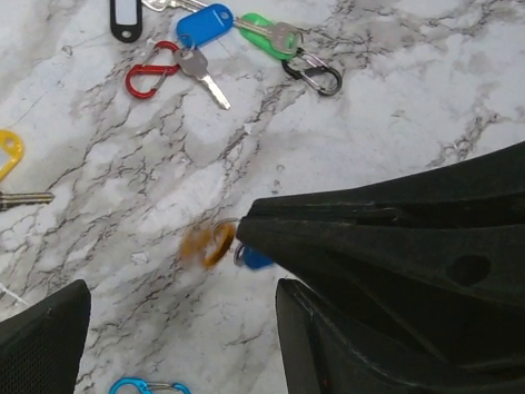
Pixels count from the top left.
Which side of the black clip, left or right, should a spoon go if it must sit between the black clip and the blue-tagged key at (206, 23) in the picture?
Left.
To line the black tag at (126, 8) up vertically with the black clip in the picture, must the black tag at (126, 8) slide to the left?
No.
Treating the image as a 2D array with row 0 at the bottom, is the black tag at (126, 8) in a higher-numbered row than the black clip?
Yes.
Ranking the objects by how close they appear to the image's bottom edge, closest first, does the black clip rank above the black tag at (126, 8)?
Yes.
